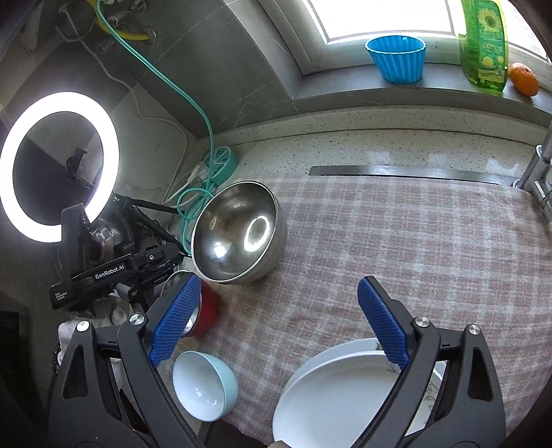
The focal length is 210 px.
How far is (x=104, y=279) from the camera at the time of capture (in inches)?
5.67

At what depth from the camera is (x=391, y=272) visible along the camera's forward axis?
8.53 inches

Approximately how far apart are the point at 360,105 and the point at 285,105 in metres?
0.154

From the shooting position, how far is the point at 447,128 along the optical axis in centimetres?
26.9

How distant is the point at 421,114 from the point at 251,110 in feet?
1.173

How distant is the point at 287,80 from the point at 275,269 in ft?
1.174

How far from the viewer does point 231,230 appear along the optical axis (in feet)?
1.021

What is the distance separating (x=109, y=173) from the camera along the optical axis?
296 mm

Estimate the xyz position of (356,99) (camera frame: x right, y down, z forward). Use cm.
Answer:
(14.6, -21.7, 32.6)

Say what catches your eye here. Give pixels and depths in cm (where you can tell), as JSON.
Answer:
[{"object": "orange", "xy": [524, 79]}, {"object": "green soap bottle", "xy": [483, 45]}, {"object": "light blue bowl", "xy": [204, 389], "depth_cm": 22.6}, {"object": "blue cup", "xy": [397, 59], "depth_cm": 21.9}, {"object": "ring light", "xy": [59, 165]}]

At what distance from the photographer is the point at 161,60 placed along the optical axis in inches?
12.81

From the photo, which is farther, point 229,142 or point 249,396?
point 229,142

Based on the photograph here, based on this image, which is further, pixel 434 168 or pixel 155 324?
pixel 434 168

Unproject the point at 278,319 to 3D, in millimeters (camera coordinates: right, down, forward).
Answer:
(2, 133, 257)

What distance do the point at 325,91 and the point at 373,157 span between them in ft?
0.512

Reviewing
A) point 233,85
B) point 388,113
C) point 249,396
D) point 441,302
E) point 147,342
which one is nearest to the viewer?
point 147,342

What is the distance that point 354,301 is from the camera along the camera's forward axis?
0.222 metres

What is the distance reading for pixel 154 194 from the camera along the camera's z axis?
50.9 centimetres
